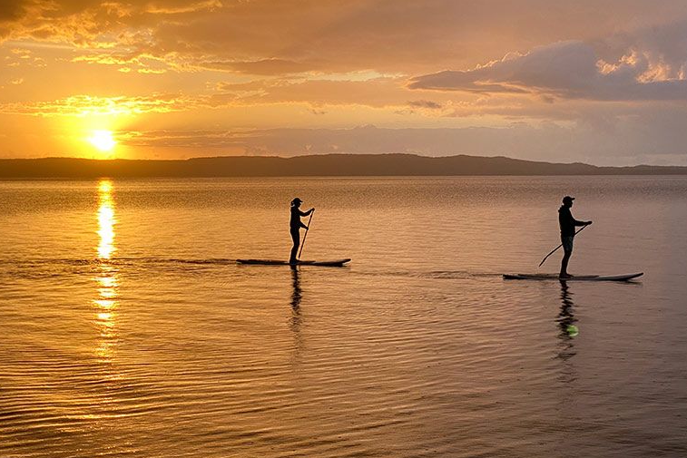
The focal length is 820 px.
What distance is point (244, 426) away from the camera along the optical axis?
406 inches

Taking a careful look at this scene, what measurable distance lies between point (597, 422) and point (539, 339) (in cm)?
588

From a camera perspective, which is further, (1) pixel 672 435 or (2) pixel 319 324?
(2) pixel 319 324

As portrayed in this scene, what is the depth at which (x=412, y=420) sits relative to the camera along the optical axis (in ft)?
35.1

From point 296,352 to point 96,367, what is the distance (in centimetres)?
353

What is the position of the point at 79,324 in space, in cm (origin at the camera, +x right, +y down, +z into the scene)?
(-591, 213, 1848)

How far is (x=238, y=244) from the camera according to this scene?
43.5 m

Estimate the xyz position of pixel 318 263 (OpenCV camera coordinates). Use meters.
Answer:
(-0.97, 1.32, 31.47)

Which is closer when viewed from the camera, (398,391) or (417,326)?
(398,391)

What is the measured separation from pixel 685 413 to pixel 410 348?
5.49 meters

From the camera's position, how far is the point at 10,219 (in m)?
69.1

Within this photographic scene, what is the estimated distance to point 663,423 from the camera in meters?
10.8

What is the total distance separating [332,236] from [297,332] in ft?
105

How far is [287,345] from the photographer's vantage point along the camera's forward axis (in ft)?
51.9

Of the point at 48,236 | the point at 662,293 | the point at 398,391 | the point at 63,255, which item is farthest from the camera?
the point at 48,236

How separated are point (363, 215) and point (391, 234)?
25.5 meters

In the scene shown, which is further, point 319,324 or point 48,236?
point 48,236

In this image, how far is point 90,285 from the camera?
25986 millimetres

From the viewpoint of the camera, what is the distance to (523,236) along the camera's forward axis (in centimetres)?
4815

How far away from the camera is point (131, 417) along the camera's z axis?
10.8 meters

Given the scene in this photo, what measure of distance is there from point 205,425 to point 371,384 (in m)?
3.06

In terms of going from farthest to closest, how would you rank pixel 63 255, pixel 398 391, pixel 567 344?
pixel 63 255 > pixel 567 344 > pixel 398 391

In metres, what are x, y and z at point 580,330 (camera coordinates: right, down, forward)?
(5.12, 2.20, 17.72)
